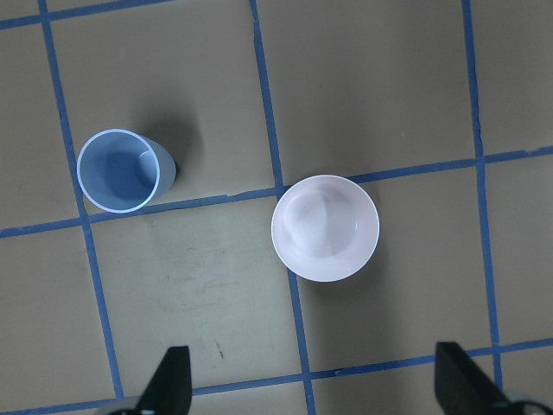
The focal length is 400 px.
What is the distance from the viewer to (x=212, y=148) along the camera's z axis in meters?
0.479

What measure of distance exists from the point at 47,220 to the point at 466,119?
1.703 feet

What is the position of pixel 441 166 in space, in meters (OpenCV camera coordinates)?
(0.193, -0.051, 0.478)

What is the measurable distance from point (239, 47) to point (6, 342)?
18.46 inches

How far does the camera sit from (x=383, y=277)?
19.44 inches

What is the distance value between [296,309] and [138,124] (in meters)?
0.295

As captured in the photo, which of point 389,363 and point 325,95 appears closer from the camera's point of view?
point 325,95

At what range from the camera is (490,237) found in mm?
486

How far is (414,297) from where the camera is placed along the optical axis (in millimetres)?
496

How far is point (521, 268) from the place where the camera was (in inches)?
19.30

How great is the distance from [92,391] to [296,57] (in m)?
0.489

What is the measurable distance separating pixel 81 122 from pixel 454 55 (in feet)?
1.462

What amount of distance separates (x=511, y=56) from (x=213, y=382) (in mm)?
534

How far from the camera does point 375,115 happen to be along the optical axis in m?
0.472

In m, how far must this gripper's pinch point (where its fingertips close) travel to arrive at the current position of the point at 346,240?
0.329

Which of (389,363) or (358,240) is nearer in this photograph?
(358,240)

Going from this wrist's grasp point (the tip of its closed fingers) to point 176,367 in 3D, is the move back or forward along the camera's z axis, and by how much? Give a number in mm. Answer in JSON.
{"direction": "back", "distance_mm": 31}

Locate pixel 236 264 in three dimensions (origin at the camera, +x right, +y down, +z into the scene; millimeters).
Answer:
(-52, 68, 494)

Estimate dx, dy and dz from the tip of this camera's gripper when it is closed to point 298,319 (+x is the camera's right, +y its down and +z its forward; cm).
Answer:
(1.2, 8.0, 34.0)

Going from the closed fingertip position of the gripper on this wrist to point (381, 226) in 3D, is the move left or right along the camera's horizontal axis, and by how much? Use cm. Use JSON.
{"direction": "right", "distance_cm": 11.2}

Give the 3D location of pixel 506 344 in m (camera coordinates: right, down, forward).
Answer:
(0.286, 0.170, 0.501)

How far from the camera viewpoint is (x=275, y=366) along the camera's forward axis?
508 mm

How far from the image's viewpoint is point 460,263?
1.609ft

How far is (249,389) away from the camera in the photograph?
1.677 feet
